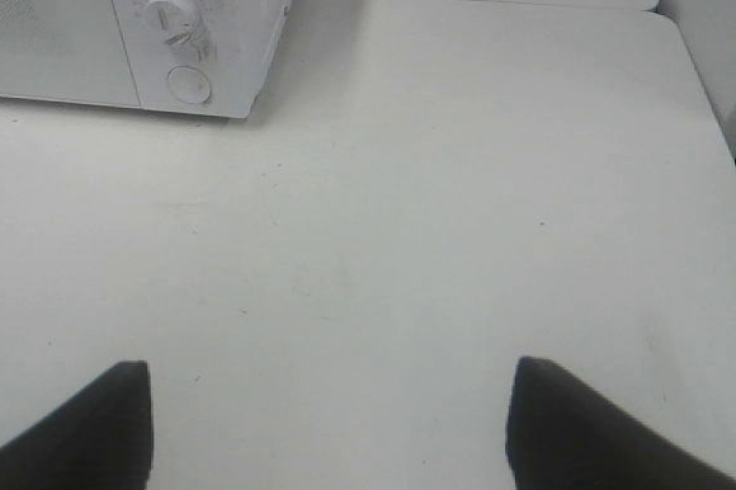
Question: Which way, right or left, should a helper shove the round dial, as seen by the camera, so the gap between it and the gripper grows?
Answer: left

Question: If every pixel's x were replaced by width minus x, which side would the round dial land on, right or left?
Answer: right

